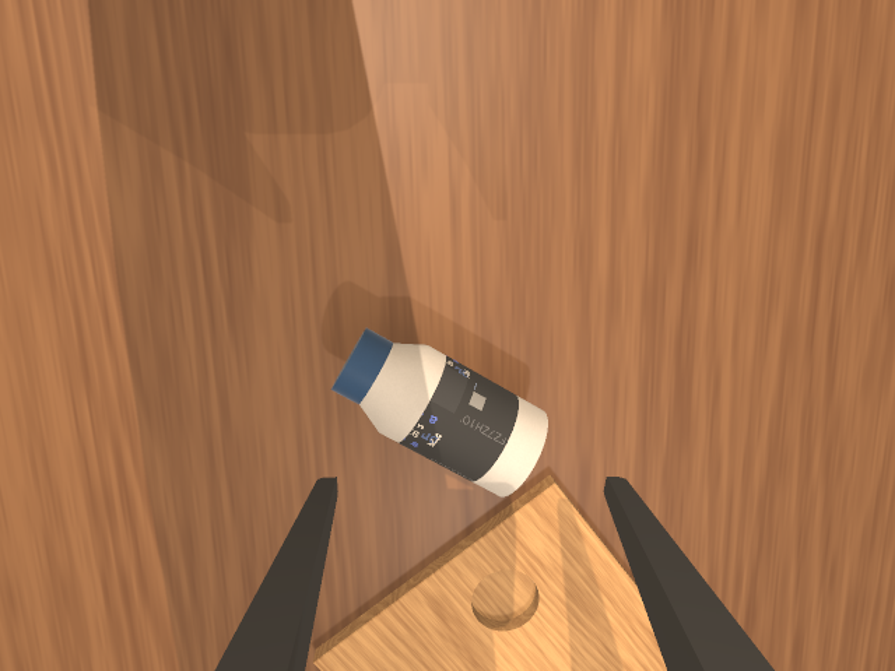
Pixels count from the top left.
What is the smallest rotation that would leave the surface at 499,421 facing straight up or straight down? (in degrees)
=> 33°
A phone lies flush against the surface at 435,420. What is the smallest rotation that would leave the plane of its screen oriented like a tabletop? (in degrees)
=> 1°
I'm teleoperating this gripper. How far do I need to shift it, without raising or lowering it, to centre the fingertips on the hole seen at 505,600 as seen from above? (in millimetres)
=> 114 mm
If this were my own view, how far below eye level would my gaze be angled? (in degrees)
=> 79°
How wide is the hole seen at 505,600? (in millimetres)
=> 34 mm
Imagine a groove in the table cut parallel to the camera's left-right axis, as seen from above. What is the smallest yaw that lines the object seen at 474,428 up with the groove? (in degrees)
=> 31°
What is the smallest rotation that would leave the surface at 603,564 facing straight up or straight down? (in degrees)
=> 0°
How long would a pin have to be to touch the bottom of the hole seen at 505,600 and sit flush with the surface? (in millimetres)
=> 8 mm
